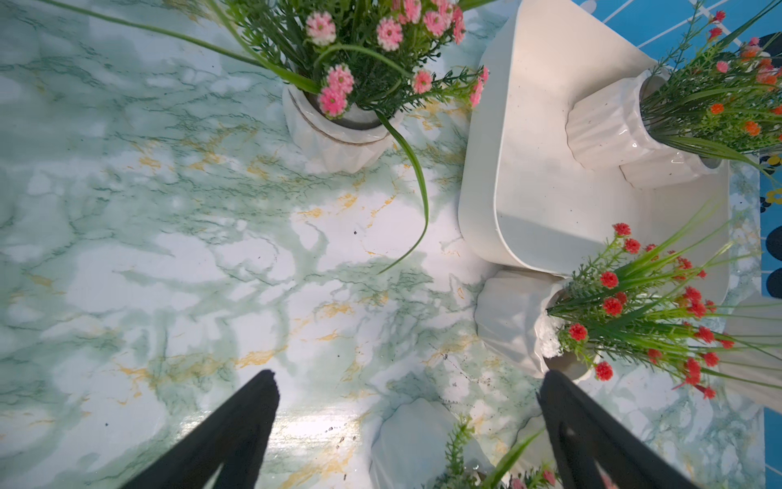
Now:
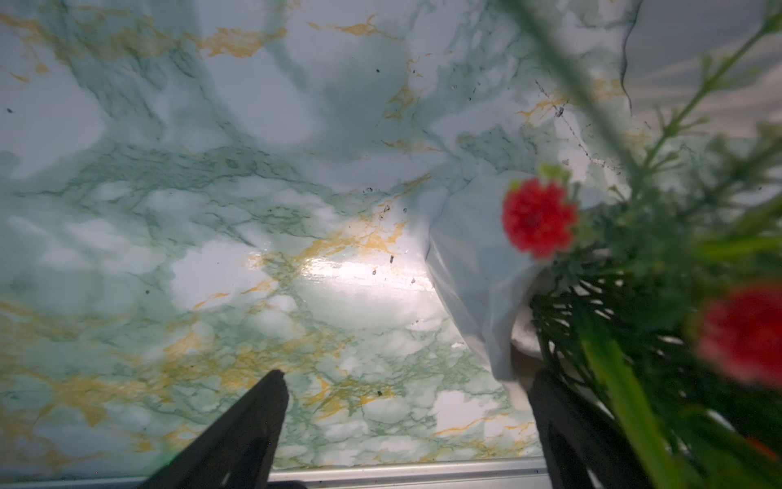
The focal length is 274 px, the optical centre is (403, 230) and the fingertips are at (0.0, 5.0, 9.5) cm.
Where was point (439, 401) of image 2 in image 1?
out of view
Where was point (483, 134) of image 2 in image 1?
[402, 378]
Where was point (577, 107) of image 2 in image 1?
[455, 352]
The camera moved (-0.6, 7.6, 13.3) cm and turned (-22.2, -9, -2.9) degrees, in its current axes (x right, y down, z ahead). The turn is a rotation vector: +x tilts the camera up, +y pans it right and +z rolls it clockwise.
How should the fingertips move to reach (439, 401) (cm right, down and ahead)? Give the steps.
Same point in image 1: out of view, so can't triangulate
Depth by eye ≈ 20.1 cm
Right of the camera ≈ 2.6 cm
Down from the camera ≈ 11.7 cm
Offset = (right, down, depth) - fingertips = (2.6, 11.7, 20.1) - (0.0, 5.0, 9.5) = (2.6, 6.7, 10.6) cm
Between the fingers? no
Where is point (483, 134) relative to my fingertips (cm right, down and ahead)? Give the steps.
Same point in image 1: (402, 378)
Lens distortion: small, but non-square pixels can throw off triangulation
Depth by eye ≈ 15.3 cm
Right of the camera ≈ 4.5 cm
Down from the camera ≈ -5.0 cm
Offset = (right, down, depth) - fingertips = (4.5, -5.0, 15.3) - (0.0, 5.0, 9.5) = (4.5, -10.0, 5.8) cm
Between the fingers? no
